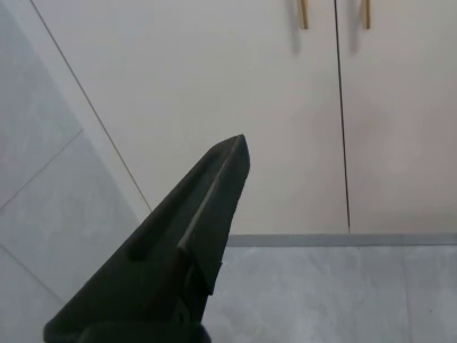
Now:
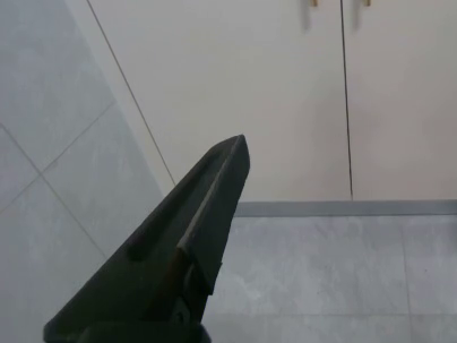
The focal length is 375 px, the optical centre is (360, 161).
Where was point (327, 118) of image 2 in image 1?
[321, 148]
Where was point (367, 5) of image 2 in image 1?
[366, 27]
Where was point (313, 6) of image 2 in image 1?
[304, 28]
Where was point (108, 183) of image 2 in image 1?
[73, 224]
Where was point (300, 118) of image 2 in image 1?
[291, 148]
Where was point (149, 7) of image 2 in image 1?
[114, 28]
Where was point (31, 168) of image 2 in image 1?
out of view
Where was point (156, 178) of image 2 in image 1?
[133, 210]
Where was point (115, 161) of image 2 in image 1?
[82, 198]
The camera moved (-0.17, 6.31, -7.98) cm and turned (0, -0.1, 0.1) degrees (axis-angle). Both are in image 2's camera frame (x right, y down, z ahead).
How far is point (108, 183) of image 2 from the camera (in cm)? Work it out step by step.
Same point in image 1: (73, 224)
Lens distortion: small
Corrected for the turn = (73, 224) rotated by (0, 0.1, -0.1) degrees = (74, 224)
Disparity in y = 224 − 183 = 41 px
Pixels from centre = 224 − 161 = 63 px
Depth = (focal length × move down − pixels from centre × move ahead) / disparity = (375 × 6.31 − 63 × (-7.98)) / 41 = (2366.25 − (-502.74)) / 41 = 2868.99 / 41 = 70.0 cm
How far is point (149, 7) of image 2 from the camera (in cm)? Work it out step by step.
Same point in image 1: (114, 28)
Lens distortion: small
Corrected for the turn = (114, 28) rotated by (0, 0.1, -0.1) degrees = (115, 29)
Disparity in x = 115 − 149 = -34 px
Pixels from centre = 115 − 360 = -245 px
Depth = (focal length × move right − pixels from centre × move ahead) / disparity = (375 × (-0.17) − (-245) × (-7.98)) / (-34) = (-63.75 − 1955.1) / (-34) = -2018.85 / (-34) = 59.4 cm
